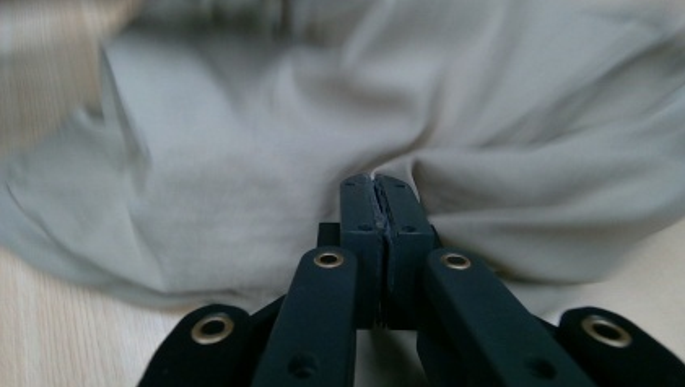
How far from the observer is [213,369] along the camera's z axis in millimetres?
50

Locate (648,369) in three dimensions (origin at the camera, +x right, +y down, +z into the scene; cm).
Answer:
(4.3, 2.5, 5.0)

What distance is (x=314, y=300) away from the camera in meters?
0.062

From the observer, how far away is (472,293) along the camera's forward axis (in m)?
0.063

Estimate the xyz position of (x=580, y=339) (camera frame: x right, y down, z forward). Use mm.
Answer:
(38, 23, 56)

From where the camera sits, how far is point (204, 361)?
2.04 inches

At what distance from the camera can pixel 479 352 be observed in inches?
2.04

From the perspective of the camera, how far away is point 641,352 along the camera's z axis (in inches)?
2.09

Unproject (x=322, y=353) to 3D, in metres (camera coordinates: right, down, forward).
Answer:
(-0.003, 0.023, 0.051)

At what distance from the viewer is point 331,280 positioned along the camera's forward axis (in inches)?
2.65

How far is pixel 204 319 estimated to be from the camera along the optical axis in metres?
0.060

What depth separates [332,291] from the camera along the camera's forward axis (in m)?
0.064
